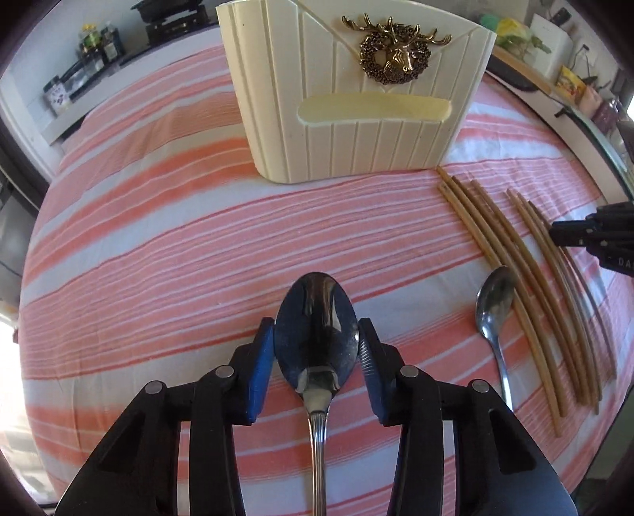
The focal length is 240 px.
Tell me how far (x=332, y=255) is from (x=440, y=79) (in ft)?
0.41

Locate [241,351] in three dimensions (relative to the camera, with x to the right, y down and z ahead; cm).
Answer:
(-3.0, 3.6, 9.3)

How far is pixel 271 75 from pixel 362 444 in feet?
0.62

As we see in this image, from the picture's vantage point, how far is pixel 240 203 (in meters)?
0.16

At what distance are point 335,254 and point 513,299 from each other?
128 mm

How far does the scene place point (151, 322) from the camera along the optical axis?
4.87 inches

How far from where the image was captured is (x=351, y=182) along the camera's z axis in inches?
6.43

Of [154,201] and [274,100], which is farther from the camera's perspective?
[154,201]

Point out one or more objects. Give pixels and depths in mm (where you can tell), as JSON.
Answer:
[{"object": "smaller spoon", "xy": [495, 297], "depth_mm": 111}, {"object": "counter", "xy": [92, 94]}, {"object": "large steel spoon", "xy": [313, 357], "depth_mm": 100}, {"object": "cream utensil holder", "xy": [356, 131], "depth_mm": 131}]

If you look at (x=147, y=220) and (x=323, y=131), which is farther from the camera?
(x=147, y=220)

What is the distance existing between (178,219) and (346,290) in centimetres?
12.5

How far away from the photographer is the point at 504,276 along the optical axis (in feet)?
0.36

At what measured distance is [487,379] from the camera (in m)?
0.11

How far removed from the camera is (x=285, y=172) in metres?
0.15

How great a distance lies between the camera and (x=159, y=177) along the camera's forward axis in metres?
0.17

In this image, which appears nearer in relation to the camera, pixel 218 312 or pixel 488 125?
pixel 218 312

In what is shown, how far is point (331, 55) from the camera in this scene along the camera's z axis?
0.275 ft

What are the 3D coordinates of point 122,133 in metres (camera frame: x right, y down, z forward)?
(-0.257, -0.173, 0.217)
